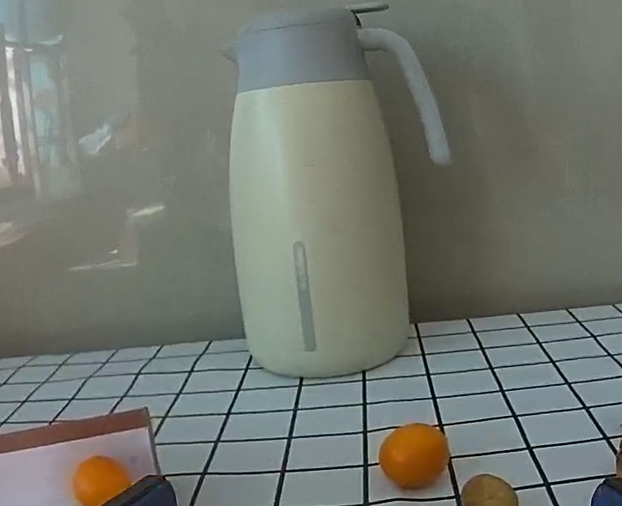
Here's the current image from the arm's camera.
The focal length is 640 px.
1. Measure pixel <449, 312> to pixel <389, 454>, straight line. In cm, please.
It comes to 30.7 cm.
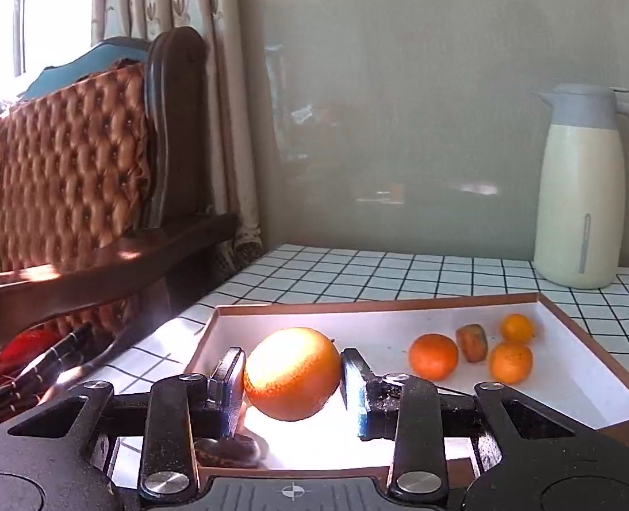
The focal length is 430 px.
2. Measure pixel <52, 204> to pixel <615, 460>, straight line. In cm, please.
It comes to 86.6 cm.
